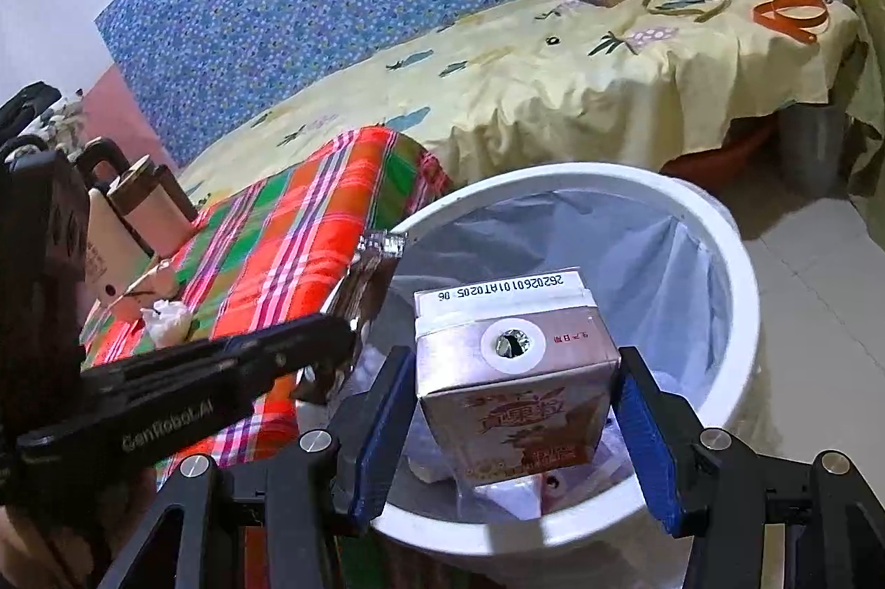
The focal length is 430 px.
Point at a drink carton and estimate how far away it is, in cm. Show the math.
Position in the image: (513, 381)
Endpoints: (417, 393), (618, 362)
Apparent span = sqrt((618 - 417)^2 + (393 - 362)^2) = 203 px
Physical span ≈ 5.0 cm
Distance from the camera = focal length * physical span / apparent span = 430 * 5.0 / 203 = 10.6 cm
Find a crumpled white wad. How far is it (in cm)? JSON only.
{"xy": [167, 321], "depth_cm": 26.8}
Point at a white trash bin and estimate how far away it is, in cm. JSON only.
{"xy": [737, 289], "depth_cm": 16.2}
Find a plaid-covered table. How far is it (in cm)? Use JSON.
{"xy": [296, 249], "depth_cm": 32.9}
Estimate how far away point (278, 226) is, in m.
0.381
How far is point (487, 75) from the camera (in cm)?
76.3
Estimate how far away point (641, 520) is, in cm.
11.5
